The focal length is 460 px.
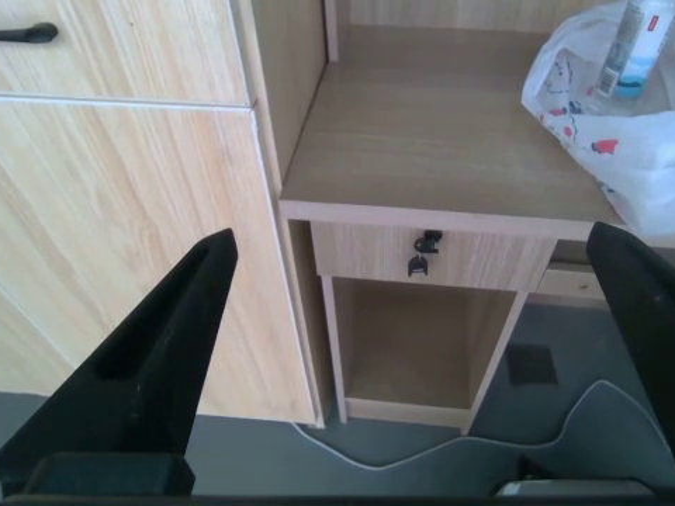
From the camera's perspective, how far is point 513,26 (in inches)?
29.88

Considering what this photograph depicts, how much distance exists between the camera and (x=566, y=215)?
1.591 feet

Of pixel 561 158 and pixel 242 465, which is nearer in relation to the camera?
pixel 561 158

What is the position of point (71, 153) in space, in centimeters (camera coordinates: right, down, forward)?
(-27.9, -10.4, 50.5)

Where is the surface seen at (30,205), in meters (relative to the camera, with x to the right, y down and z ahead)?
(-0.364, -0.055, 0.573)

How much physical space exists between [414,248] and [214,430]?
73.1cm

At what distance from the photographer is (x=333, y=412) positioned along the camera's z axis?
1048mm

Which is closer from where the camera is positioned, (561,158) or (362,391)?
(561,158)

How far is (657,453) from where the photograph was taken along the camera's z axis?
3.113 feet

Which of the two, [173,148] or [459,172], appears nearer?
[173,148]

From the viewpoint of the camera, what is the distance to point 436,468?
3.158ft

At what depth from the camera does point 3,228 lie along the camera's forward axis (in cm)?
61.0

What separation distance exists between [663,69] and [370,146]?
1.320ft

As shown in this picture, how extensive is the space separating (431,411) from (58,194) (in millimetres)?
763

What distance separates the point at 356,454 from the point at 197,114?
805 millimetres

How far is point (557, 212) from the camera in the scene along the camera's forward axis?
489mm

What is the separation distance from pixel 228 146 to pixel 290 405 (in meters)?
0.59

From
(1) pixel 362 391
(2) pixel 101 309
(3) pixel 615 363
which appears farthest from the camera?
(3) pixel 615 363

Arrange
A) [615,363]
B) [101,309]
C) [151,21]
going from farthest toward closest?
[615,363], [101,309], [151,21]

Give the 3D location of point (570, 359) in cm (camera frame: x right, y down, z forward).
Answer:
(57.1, 26.1, 108.9)

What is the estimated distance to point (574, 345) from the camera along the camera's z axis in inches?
43.68

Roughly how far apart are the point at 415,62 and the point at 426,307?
56.6 cm

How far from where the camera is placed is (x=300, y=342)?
0.73m
